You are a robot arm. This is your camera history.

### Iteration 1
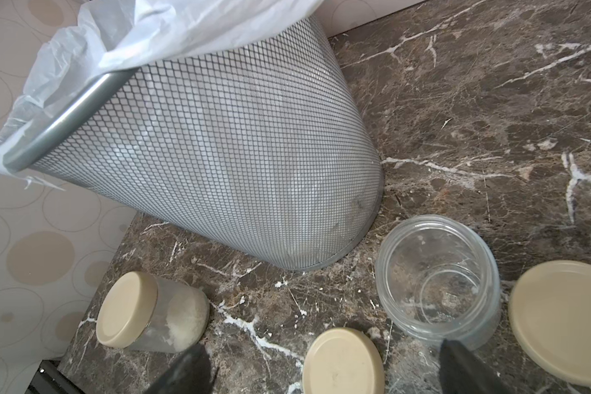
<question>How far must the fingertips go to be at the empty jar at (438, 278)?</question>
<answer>22.1 centimetres.</answer>

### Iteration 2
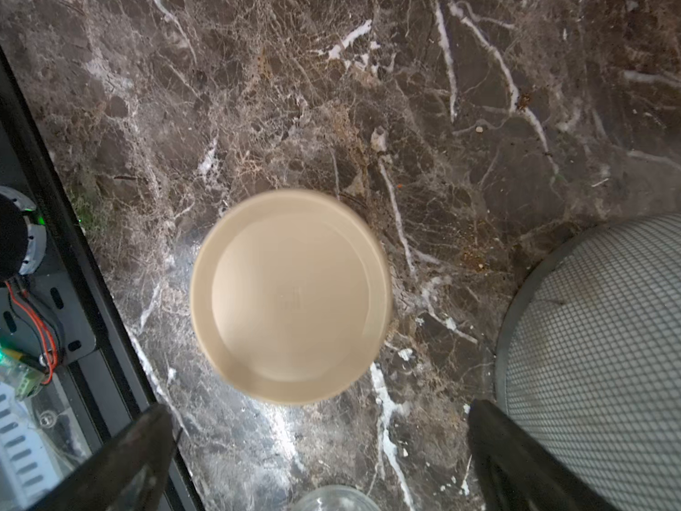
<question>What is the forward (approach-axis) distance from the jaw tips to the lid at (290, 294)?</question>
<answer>3.5 centimetres.</answer>
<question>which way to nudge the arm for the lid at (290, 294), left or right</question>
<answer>Left.</answer>
